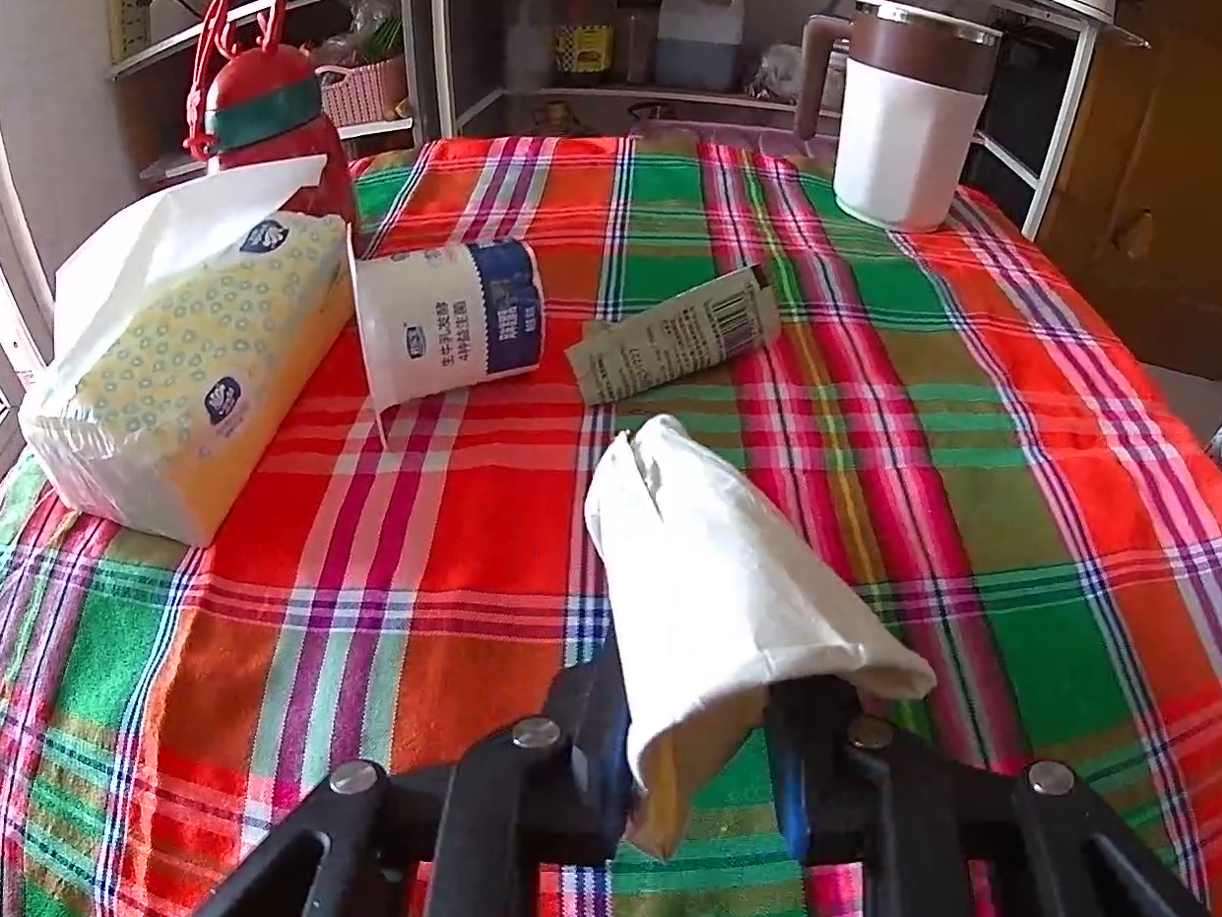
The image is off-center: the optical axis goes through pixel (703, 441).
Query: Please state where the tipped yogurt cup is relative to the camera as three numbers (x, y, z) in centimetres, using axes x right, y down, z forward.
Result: [-7.4, -4.1, 16.8]
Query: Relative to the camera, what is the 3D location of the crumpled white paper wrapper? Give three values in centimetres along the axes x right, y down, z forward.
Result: [0.5, 1.8, 9.2]
